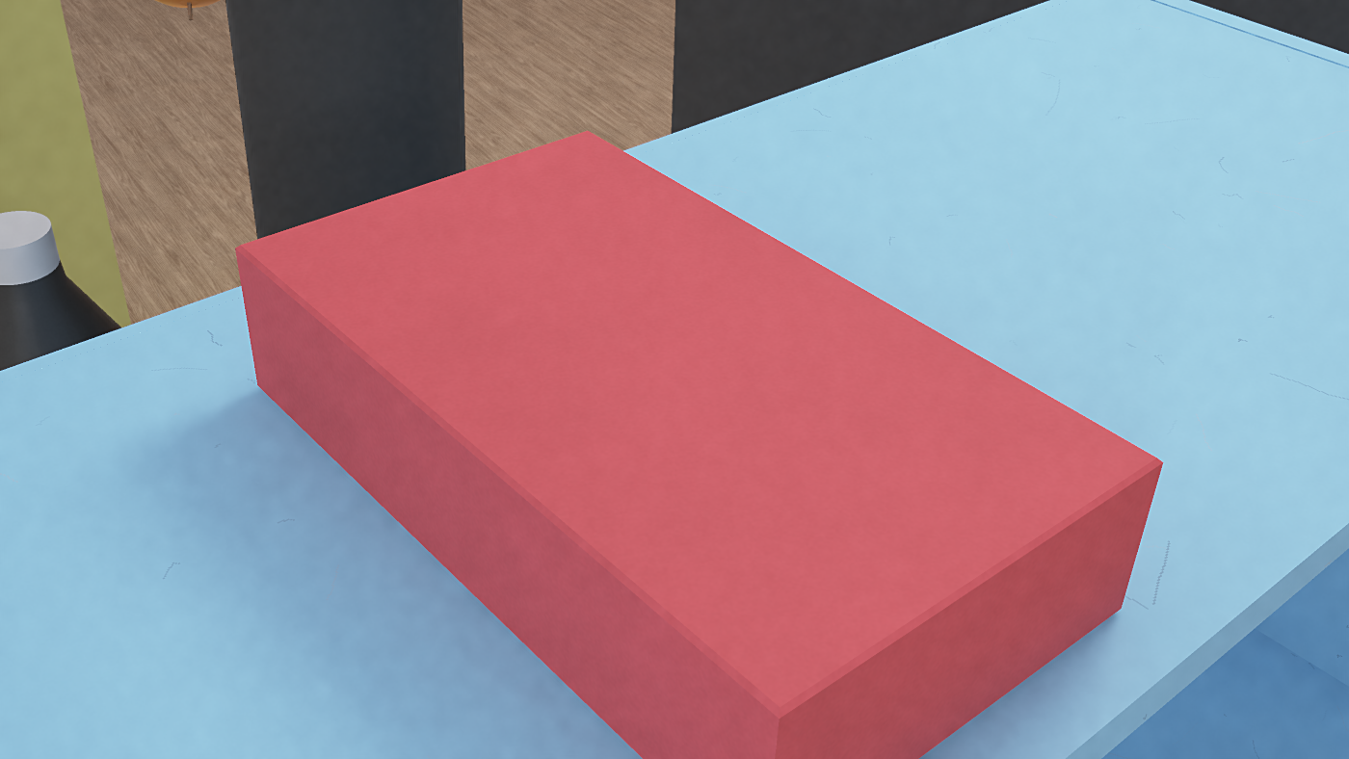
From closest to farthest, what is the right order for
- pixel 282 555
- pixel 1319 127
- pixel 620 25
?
pixel 282 555, pixel 1319 127, pixel 620 25

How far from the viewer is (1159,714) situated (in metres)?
0.50

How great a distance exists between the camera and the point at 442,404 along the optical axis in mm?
227

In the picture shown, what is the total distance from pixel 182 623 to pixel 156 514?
0.094ft

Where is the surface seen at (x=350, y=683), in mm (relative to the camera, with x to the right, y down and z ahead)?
(-50, 46, 222)

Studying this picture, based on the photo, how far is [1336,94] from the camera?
0.42m

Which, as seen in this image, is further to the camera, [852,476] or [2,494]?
[2,494]

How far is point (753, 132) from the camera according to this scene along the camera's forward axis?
0.38 meters

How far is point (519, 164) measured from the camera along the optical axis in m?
0.29

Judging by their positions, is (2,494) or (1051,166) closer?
(2,494)

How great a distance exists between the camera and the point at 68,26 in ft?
10.75

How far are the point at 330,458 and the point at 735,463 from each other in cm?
8.8

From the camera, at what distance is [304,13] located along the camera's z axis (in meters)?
0.49

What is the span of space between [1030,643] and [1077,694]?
0.01 meters

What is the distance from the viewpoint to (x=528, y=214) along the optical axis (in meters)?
0.28

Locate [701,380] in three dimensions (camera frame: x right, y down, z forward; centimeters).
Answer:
(0.4, 0.0, 23.4)

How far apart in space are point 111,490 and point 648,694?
113mm
